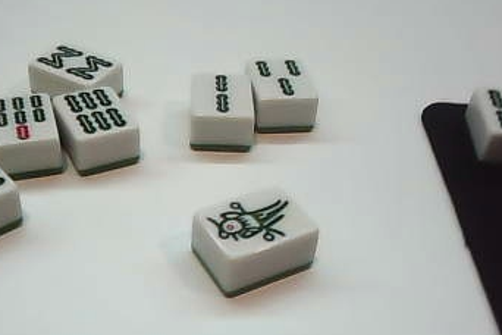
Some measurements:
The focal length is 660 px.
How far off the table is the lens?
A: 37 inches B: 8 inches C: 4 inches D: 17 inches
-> B
